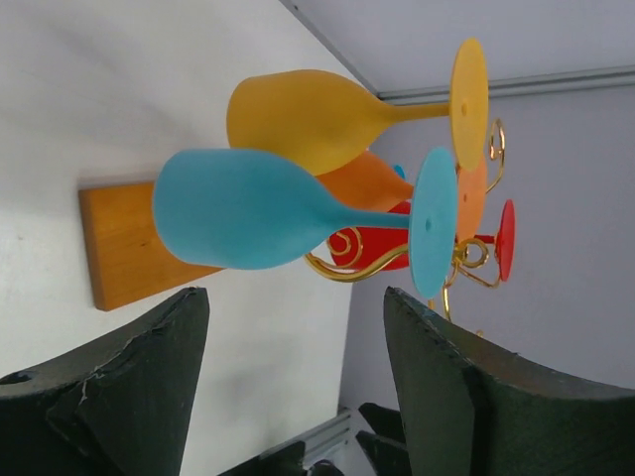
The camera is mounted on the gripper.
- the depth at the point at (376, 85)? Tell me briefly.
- Somewhere near 947 millimetres.
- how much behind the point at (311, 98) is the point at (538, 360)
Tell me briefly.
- By about 511 millimetres.
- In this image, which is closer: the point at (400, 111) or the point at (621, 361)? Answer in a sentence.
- It's the point at (400, 111).
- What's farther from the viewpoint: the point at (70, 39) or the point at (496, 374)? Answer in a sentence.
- I'd go with the point at (70, 39).
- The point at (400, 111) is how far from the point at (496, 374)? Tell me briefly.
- Somewhere around 234 millimetres.
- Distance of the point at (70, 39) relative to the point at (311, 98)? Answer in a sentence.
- They're about 263 millimetres apart.
